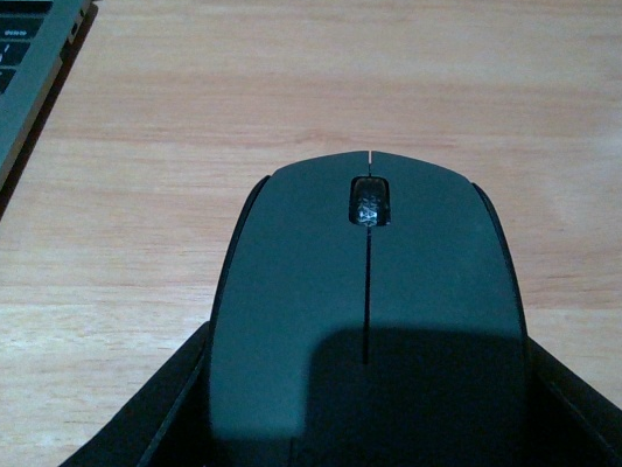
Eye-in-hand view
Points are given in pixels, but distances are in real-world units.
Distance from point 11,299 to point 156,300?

Around 48 millimetres

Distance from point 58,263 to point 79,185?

Around 34 millimetres

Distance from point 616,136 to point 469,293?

Around 153 millimetres

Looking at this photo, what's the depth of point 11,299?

Around 149 millimetres

